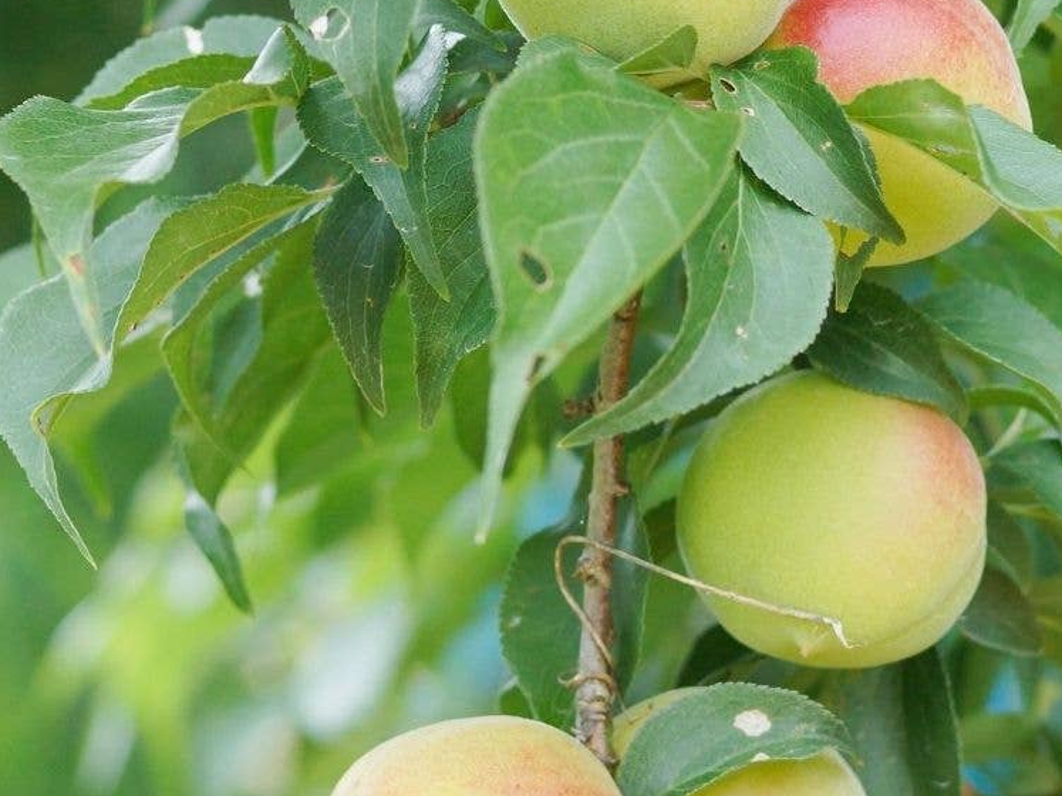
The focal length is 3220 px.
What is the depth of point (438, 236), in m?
0.438
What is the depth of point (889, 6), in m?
0.445
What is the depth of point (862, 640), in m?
0.447
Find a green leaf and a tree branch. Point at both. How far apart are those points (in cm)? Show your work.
Green leaf: at (579, 209), depth ≈ 37.9 cm
Tree branch: at (621, 334), depth ≈ 45.4 cm
Difference in the image plane ≈ 1.9 cm
Depth difference = 45.4 − 37.9 = 7.5 cm
Total distance = √(difference in the image plane² + depth difference²) = √(1.9² + 7.5²) = 7.7 cm
